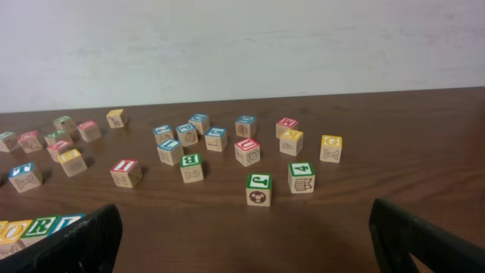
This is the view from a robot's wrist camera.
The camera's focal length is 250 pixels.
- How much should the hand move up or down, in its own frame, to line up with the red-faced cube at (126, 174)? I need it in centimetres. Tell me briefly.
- You'd move 12.9 cm down.
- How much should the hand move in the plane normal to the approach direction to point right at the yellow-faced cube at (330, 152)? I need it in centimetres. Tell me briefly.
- Move the gripper 13.8 cm right and 10.9 cm down.
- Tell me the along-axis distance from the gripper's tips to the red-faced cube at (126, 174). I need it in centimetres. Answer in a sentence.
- The along-axis distance from the fingertips to the red-faced cube at (126, 174) works out to 22.7 cm.
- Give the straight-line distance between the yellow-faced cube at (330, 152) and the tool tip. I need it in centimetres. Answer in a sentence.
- The straight-line distance between the gripper tips and the yellow-faced cube at (330, 152) is 31.6 cm.
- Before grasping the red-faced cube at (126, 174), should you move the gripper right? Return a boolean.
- false
